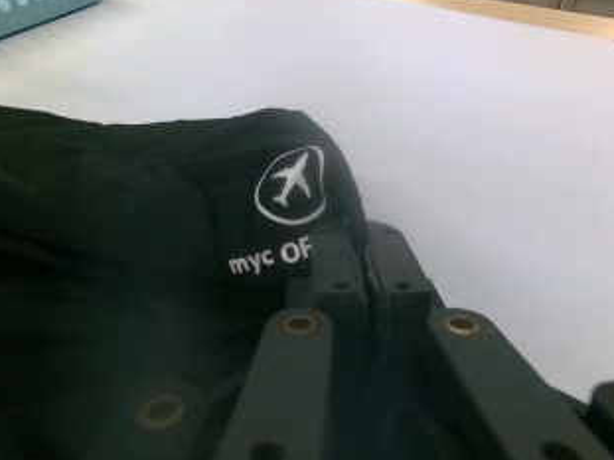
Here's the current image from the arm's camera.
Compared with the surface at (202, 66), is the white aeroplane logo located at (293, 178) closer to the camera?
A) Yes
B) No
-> A
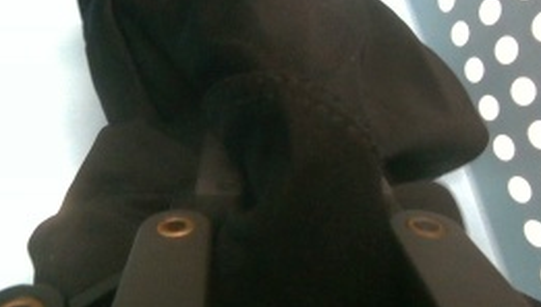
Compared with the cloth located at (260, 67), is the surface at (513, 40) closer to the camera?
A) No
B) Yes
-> A
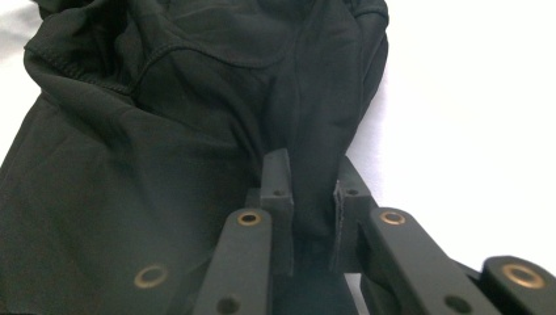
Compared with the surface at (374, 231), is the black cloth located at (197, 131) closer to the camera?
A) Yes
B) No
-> B
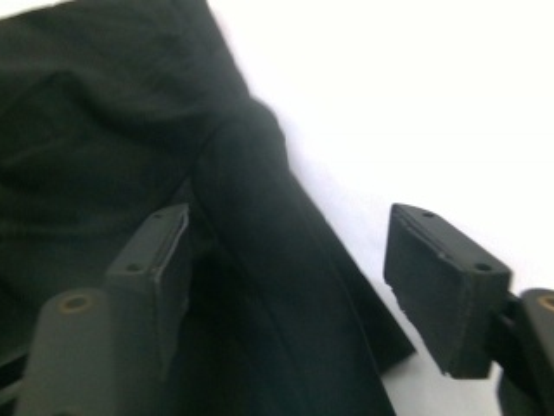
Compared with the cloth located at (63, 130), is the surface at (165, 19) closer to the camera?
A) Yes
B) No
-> B
